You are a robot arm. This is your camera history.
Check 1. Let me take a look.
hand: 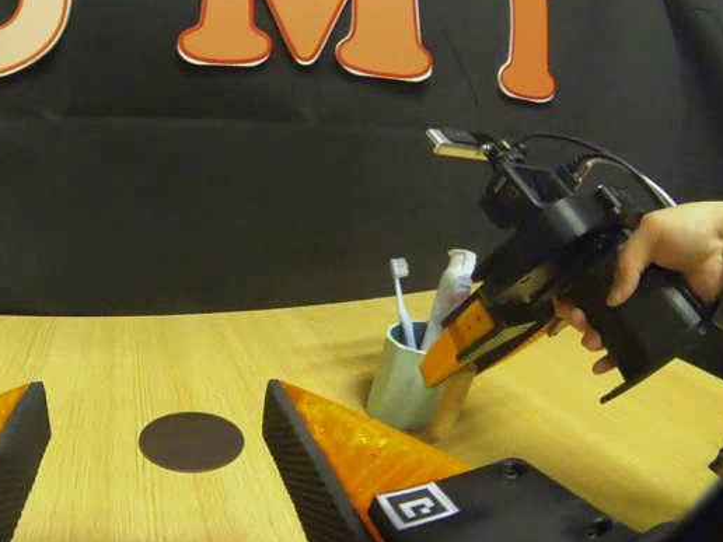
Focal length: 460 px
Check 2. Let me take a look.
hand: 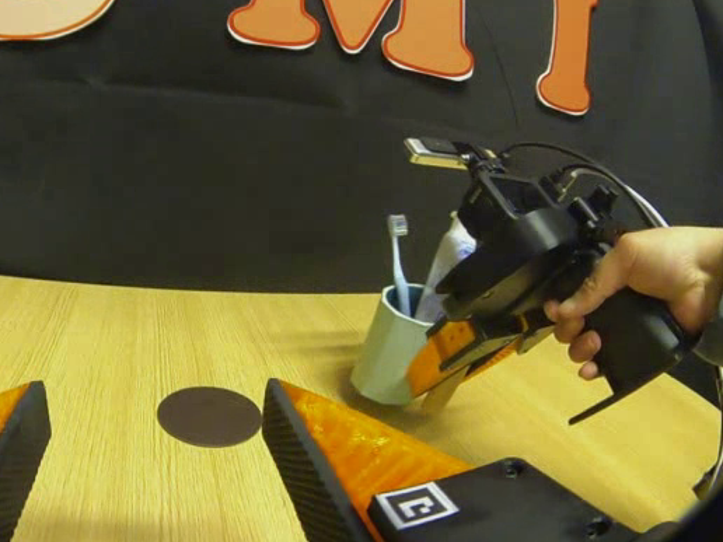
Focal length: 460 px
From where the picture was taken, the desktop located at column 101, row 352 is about 17.1 in away.
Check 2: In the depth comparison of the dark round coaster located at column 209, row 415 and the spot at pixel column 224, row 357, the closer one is the dark round coaster located at column 209, row 415.
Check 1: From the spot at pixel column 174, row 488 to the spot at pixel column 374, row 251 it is 21.2 in.
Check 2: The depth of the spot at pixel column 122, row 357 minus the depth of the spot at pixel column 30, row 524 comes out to 9.3 in.
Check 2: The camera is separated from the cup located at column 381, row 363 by 17.4 in.
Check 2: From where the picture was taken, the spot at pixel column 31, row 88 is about 16.2 in away.
